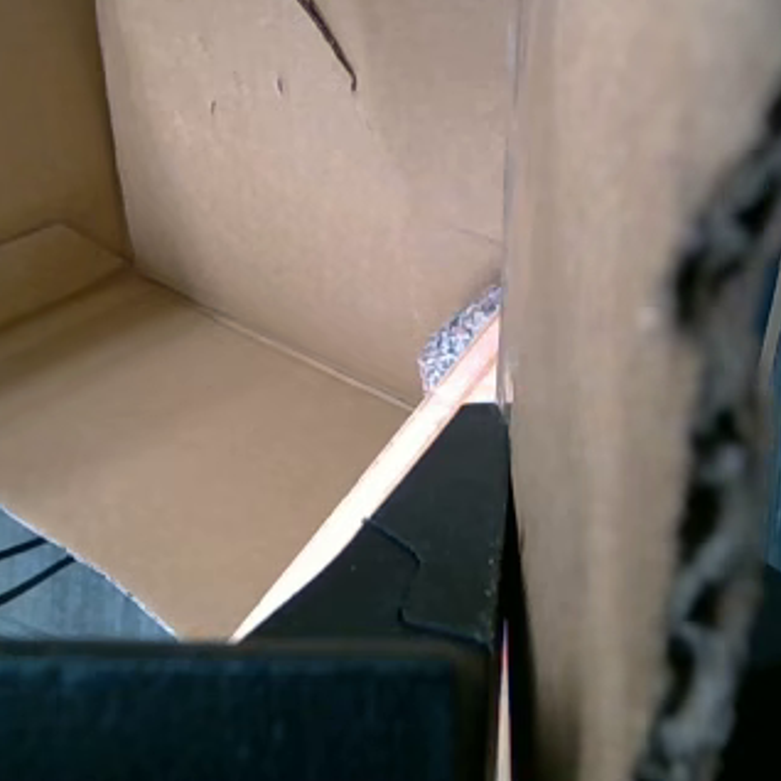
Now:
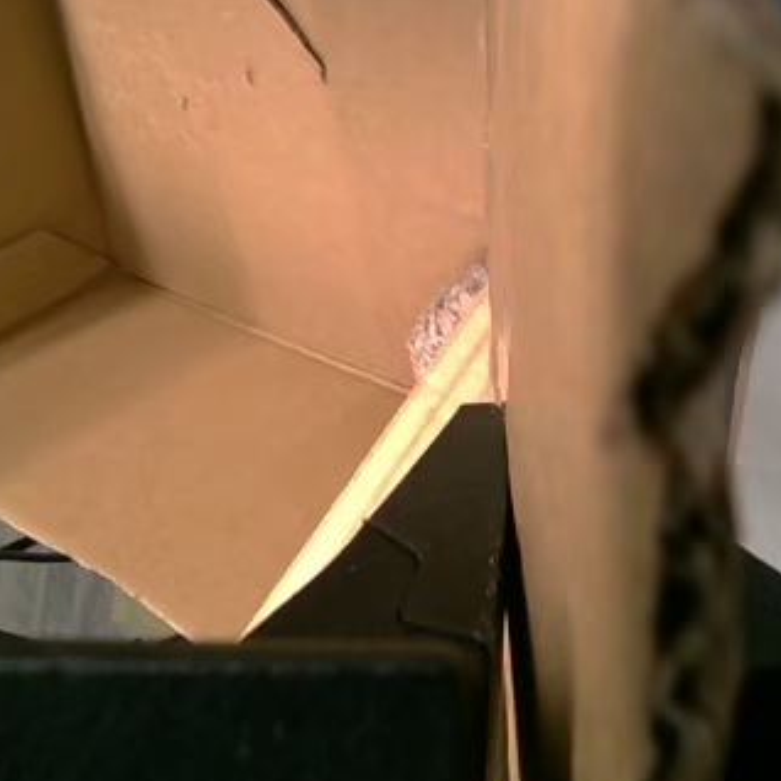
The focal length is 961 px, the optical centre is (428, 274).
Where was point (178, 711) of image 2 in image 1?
on the gripper
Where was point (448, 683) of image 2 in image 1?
on the gripper
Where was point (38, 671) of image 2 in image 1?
on the gripper
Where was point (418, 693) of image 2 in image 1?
on the gripper
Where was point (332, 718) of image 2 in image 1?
on the gripper
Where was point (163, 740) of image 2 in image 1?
on the gripper
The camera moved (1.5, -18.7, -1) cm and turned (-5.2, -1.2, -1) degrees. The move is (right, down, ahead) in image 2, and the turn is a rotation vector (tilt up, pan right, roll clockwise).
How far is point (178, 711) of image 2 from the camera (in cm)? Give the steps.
In image 1: it moves with the camera, so can't triangulate
Depth by eye: about 3.5 cm
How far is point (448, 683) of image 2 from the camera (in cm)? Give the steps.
In image 1: it moves with the camera, so can't triangulate
Depth by eye: about 3.5 cm
